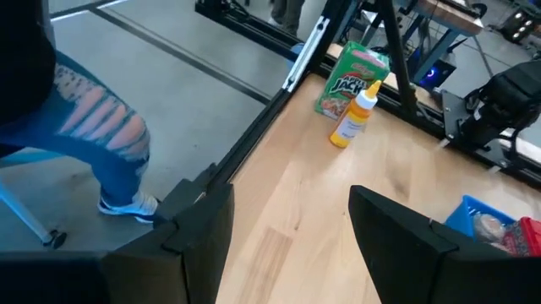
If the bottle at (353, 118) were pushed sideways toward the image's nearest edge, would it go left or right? right
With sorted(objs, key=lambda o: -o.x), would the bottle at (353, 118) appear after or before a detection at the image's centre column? before
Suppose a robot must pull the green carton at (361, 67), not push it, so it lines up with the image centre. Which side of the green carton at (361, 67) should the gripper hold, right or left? left
